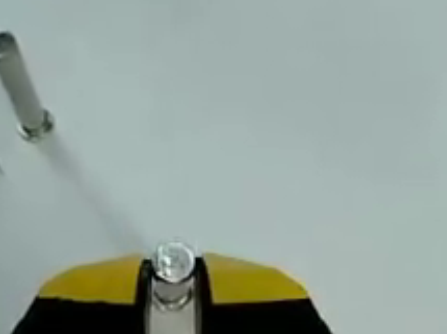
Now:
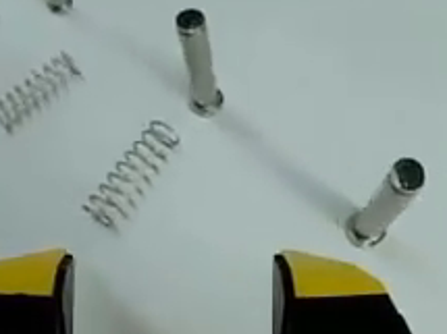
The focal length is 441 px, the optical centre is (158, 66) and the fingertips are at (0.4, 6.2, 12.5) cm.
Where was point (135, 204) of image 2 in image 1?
out of view
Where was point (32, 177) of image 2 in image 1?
out of view
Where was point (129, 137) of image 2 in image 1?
out of view
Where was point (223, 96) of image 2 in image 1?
[53, 121]
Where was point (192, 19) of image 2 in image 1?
[2, 44]
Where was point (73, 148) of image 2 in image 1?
out of view
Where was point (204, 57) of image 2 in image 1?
[24, 82]
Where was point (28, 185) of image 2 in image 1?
out of view
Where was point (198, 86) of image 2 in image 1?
[22, 110]
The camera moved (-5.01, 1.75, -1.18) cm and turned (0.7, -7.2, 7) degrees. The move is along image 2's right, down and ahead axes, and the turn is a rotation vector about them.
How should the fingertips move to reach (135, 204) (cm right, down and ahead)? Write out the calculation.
In image 1: out of view, so can't triangulate
Depth ~ 18.4 cm
Right of the camera ~ -1.0 cm
Down from the camera ~ 6.0 cm
From the fingertips = (right, down, depth) - fingertips = (-1.0, 6.0, 18.4) - (0.4, 6.2, 12.5) = (-1.4, -0.2, 5.9) cm
If I closed now, would that point be between the fingertips? no
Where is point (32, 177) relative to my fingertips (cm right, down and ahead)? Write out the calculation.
In image 1: out of view, so can't triangulate
Depth ~ 20.1 cm
Right of the camera ~ -6.1 cm
Down from the camera ~ 5.4 cm
From the fingertips = (right, down, depth) - fingertips = (-6.1, 5.4, 20.1) - (0.4, 6.2, 12.5) = (-6.5, -0.8, 7.6) cm
If I closed now, would that point be between the fingertips? no
